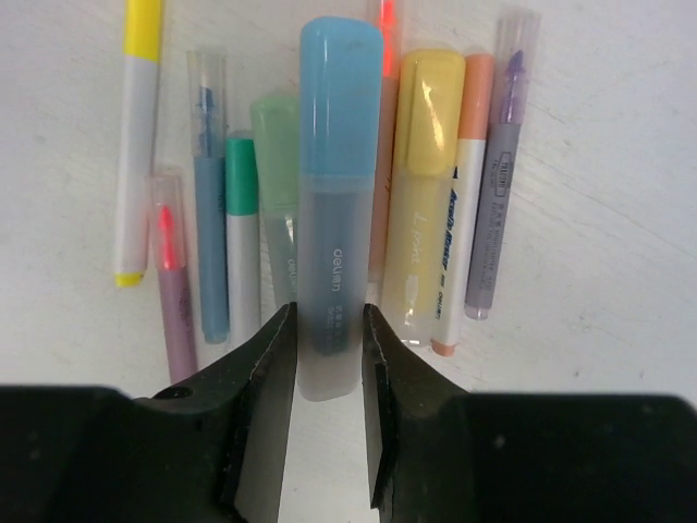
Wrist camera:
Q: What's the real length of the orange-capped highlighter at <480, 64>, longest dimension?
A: around 4.8 in
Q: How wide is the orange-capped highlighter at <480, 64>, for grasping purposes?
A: around 0.5 in
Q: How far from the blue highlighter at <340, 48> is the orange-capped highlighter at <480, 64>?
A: around 2.8 in
